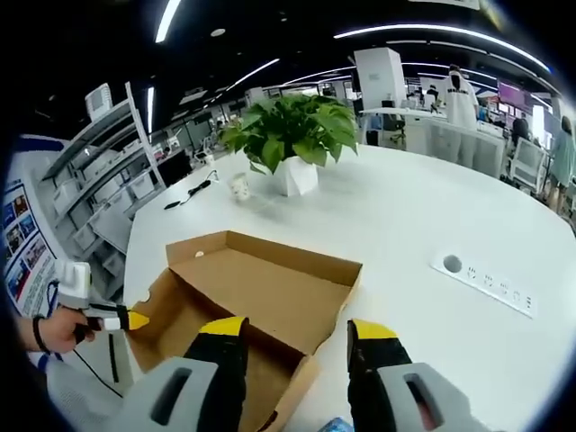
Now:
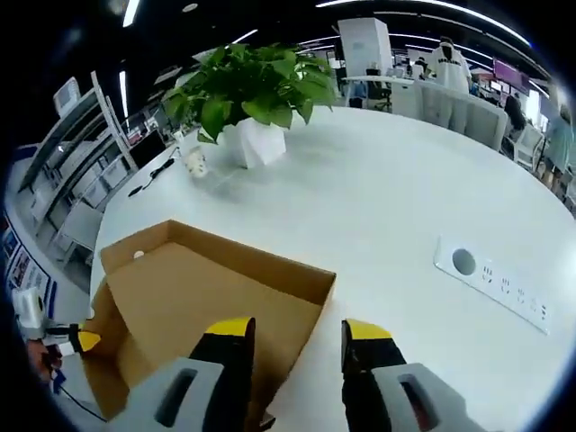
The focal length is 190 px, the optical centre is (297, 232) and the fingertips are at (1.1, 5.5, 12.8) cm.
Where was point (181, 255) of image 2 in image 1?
[237, 258]
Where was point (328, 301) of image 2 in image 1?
[358, 281]
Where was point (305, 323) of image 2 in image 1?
[336, 303]
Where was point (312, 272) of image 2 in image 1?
[343, 263]
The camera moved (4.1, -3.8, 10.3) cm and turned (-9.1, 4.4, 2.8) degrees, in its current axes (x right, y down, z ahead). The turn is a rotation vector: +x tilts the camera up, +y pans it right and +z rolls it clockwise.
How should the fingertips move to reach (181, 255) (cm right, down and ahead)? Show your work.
In image 1: (237, 258)
Lens distortion: too large to triangulate
Depth ≈ 26.0 cm
Right of the camera ≈ -18.4 cm
Down from the camera ≈ 3.6 cm
Offset = (right, down, depth) - fingertips = (-18.4, 3.6, 26.0) - (1.1, 5.5, 12.8) = (-19.5, -1.9, 13.2) cm
Would closing now pinch that exact spot? no
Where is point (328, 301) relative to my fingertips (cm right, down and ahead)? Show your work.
In image 1: (358, 281)
Lens distortion: small
Corrected for the turn = (358, 281) rotated by (9.1, -4.4, -2.8) degrees = (342, 247)
Shift in y = 247 - 301 = -54 px
Pixels from centre = 247 - 232 = 15 px
Depth = (focal length · move down - pixels from centre · move ahead) / shift = (190 · (-3.8) - 15 · 10.3) / (-54) = (-722 - 154.5) / (-54) = -876.5 / (-54) = 16.2 cm
Right of the camera ≈ 2.8 cm
Down from the camera ≈ 6.2 cm
Offset = (right, down, depth) - fingertips = (2.8, 6.2, 16.2) - (1.1, 5.5, 12.8) = (1.7, 0.7, 3.4) cm
Would closing now pinch that exact spot? no
